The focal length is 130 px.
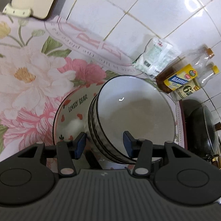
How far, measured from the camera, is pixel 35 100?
201 mm

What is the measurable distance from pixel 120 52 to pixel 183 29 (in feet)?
0.804

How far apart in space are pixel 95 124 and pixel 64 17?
1.272ft

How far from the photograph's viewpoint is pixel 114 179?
5.6 centimetres

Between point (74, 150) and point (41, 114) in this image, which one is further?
point (41, 114)

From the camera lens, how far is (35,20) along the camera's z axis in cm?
24.9

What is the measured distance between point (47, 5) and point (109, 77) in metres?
0.286

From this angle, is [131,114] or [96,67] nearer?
[131,114]

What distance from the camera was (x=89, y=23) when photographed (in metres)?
0.335

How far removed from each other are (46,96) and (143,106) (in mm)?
176

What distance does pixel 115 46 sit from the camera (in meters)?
0.405

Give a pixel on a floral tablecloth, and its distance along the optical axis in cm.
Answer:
[22, 80], 19.5 cm

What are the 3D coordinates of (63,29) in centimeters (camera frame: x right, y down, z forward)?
(-13.6, -23.7, 29.8)

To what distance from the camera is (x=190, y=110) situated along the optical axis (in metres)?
0.615

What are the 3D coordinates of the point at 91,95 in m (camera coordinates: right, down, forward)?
(-0.035, -0.029, 0.232)

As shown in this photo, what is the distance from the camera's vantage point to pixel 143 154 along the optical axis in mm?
80

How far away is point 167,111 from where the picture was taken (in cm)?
19.2

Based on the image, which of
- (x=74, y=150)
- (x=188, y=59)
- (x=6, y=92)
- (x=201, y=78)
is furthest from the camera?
(x=201, y=78)
